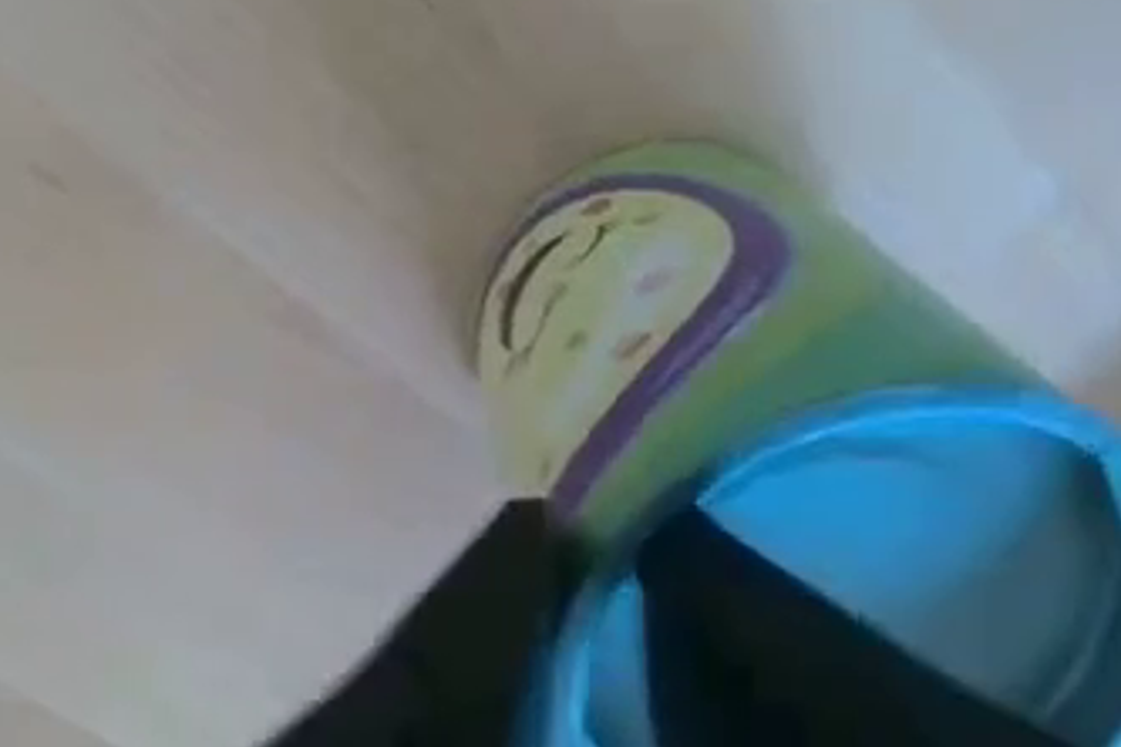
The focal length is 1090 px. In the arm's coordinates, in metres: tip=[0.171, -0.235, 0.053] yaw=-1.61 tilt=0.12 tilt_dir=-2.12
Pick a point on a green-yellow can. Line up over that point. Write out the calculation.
Green-yellow can: pixel (819, 425)
Where the gripper would land: (552, 471)
Offset right in the picture ≈ 0.020 m
Offset up in the picture ≈ 0.017 m
Picture right, in the arm's axes = (cos(yaw), sin(yaw)) = (cos(-1.61), sin(-1.61)) = (-0.039, -0.999)
Picture up, in the arm's axes = (-sin(yaw), cos(yaw)) = (0.999, -0.039)
Move = offset right × picture right + offset up × picture up = 0.020 × (-0.039, -0.999) + 0.017 × (0.999, -0.039) = (0.016, -0.021) m
Goal = tip + move = (0.171, -0.235) + (0.016, -0.021) = (0.187, -0.256) m
Distance to move = √(0.016² + (-0.021)²) = 0.026 m
Lined up already (within 0.02 m)? 0.026 ≥ 0.02, so no
